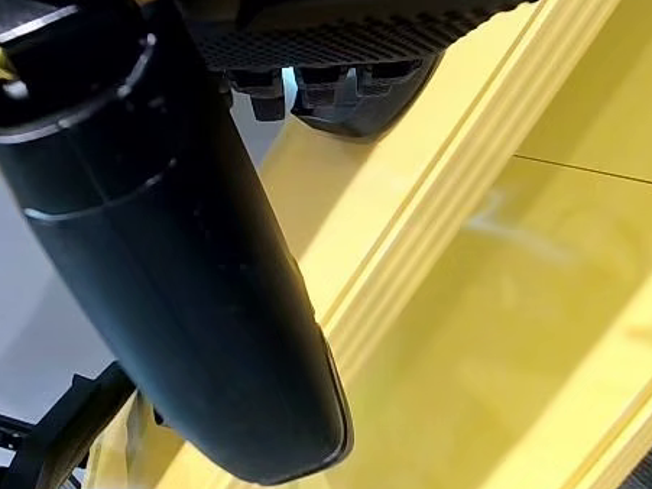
Input: Along the viewing direction, how far away is the spot at pixel (603, 440)?
Output: The spot at pixel (603, 440) sits about 40.6 centimeters away.
Input: How far is the spot at pixel (596, 235) from where the picture was taken?
Output: Looks like 49.7 centimeters.
Input: The spot at pixel (386, 36) is how far from the camera?
Output: It's 6.7 centimeters away.
